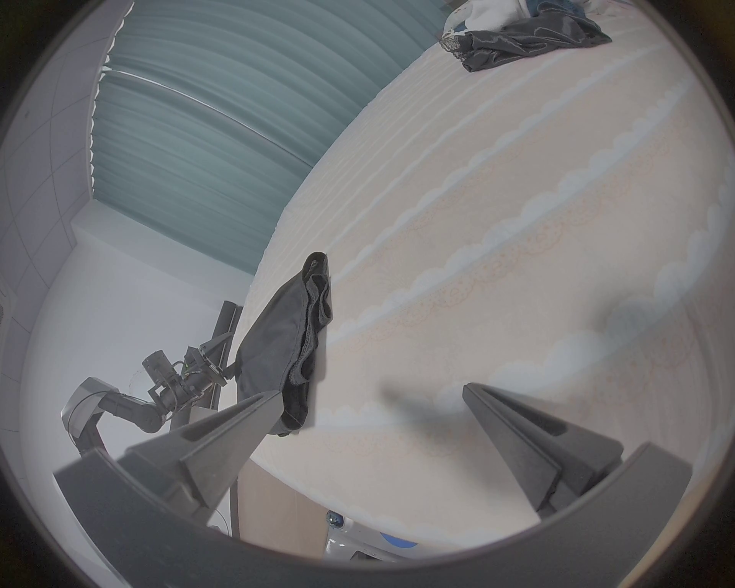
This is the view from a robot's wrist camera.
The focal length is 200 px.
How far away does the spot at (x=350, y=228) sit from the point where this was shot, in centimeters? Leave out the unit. 26.0
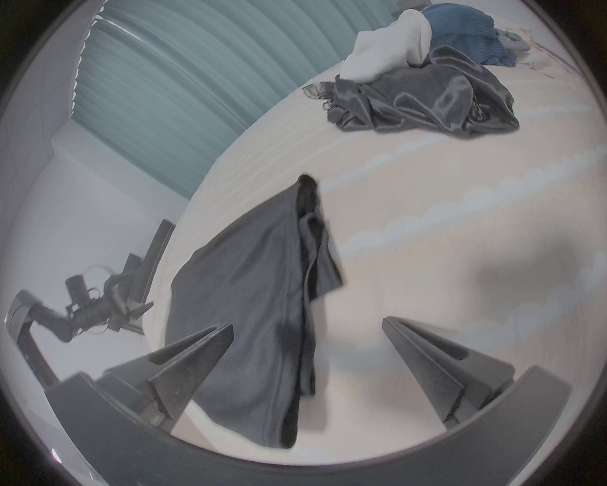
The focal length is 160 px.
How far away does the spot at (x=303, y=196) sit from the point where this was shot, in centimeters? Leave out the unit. 15.4
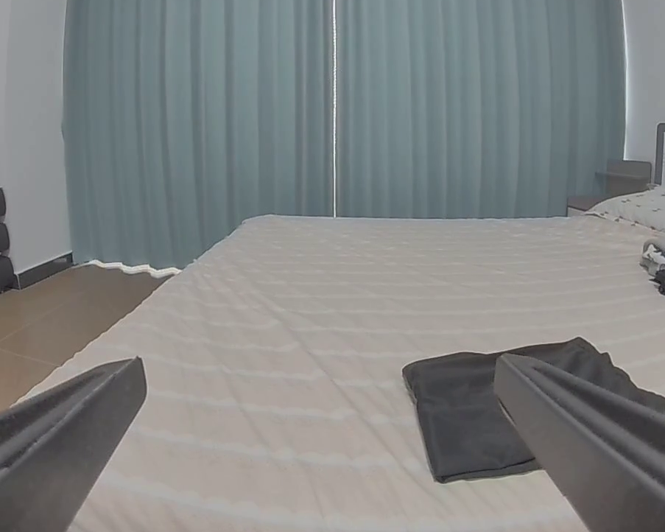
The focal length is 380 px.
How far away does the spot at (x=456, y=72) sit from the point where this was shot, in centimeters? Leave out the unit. 174.8
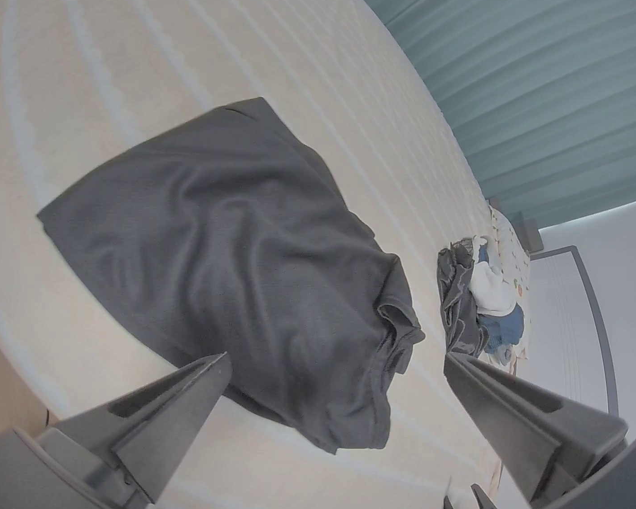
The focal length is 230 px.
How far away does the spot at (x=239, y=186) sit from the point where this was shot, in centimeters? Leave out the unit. 16.3
